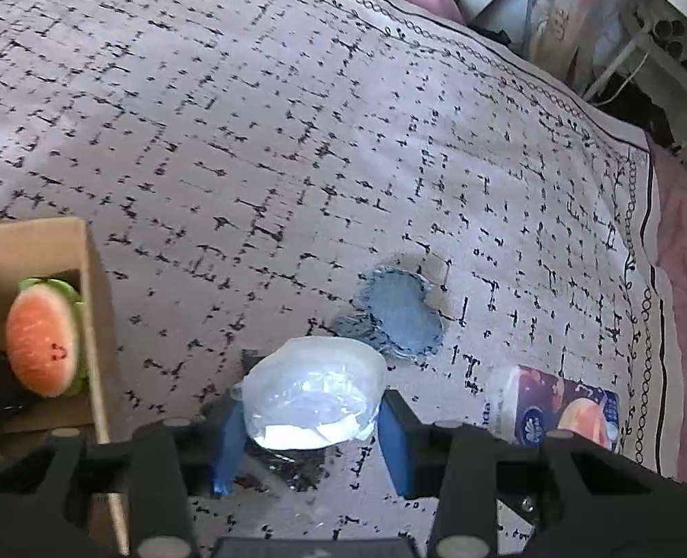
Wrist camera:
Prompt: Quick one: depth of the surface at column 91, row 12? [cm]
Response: 39.3 centimeters

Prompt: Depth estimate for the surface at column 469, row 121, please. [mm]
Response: 482 millimeters

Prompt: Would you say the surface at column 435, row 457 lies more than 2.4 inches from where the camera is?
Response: yes

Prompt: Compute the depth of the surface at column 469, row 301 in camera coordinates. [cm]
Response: 36.7 centimeters

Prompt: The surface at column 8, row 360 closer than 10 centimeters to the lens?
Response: no

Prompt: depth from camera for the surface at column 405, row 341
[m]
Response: 0.322 meters

